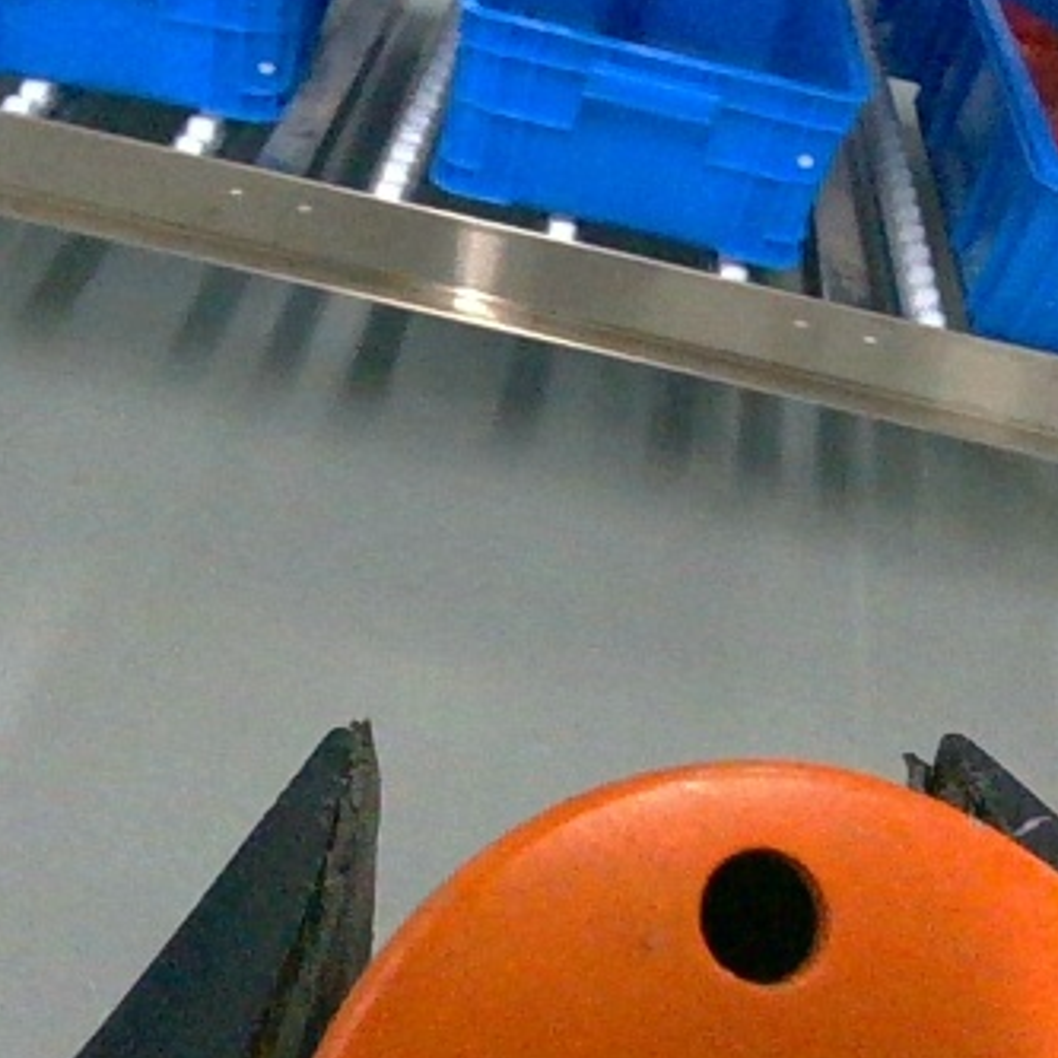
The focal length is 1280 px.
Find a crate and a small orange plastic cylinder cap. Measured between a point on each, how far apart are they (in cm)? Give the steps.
Crate: pixel (662, 77), depth ~ 97.9 cm
Small orange plastic cylinder cap: pixel (748, 967), depth ~ 6.5 cm
Offset in the image plane ~ 33.4 cm
Depth offset = 97.9 - 6.5 = 91.4 cm
Total distance = sqrt(offset in the image plane**2 + depth offset**2) = sqrt(33.4**2 + 91.4**2) = 97.3 cm
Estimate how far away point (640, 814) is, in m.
0.07
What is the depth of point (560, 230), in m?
1.07
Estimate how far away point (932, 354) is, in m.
1.04
